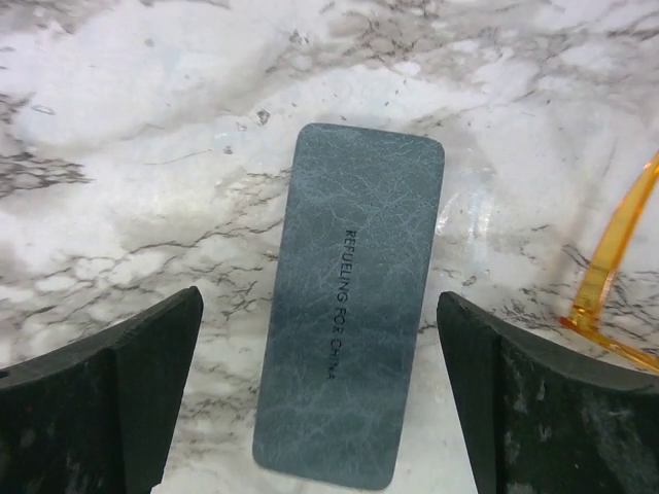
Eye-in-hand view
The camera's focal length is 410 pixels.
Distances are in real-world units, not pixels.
measured distance the spot at pixel 119,431 to the spot at pixel 310,283: 9.7 centimetres
nearest to cam (the spot at pixel 119,431|the spot at pixel 310,283): the spot at pixel 119,431
the spot at pixel 575,245 ↔ the spot at pixel 642,324 distance: 5.2 centimetres
distance from the spot at pixel 224,431 to the spot at pixel 380,147: 17.0 centimetres
distance camera to the spot at pixel 81,271: 22.2 centimetres
the spot at pixel 380,147 z distance from camera: 17.4 centimetres
the spot at pixel 642,324 observed depth: 20.1 centimetres
lens-to-spot at pixel 224,431 distance: 21.9 centimetres
